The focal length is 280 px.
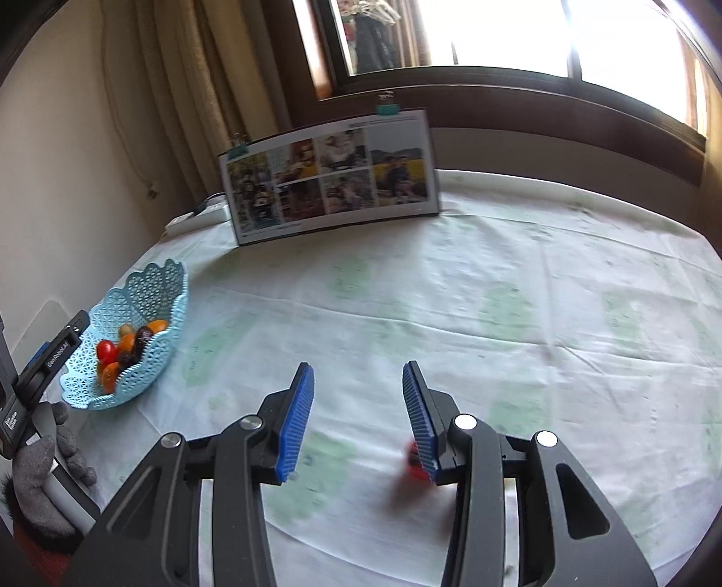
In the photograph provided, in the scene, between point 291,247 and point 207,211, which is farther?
point 207,211

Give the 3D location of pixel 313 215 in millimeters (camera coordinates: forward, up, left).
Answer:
(357, 104, 63)

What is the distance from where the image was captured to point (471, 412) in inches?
6.03

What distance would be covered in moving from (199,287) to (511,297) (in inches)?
14.11

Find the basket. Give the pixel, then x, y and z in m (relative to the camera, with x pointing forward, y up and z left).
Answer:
[155, 289], at (0.292, 0.006, 0.270)

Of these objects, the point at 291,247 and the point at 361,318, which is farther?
the point at 291,247

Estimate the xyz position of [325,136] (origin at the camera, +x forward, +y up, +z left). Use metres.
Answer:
(0.312, 0.200, 0.045)

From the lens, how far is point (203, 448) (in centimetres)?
6.7

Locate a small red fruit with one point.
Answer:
[412, 461]

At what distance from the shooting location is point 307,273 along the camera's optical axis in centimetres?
29.6

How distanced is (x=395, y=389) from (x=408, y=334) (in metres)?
0.048

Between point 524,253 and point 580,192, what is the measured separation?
20.5cm

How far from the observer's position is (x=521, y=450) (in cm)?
6.6

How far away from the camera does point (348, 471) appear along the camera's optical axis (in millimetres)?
139

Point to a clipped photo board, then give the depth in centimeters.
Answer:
(333,176), 33.4 centimeters

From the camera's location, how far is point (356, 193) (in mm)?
342

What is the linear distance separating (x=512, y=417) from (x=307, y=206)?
0.330 m

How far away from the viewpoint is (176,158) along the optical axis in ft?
2.332

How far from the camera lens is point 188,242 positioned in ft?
1.482

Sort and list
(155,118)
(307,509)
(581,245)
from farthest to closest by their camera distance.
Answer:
(155,118) > (581,245) > (307,509)
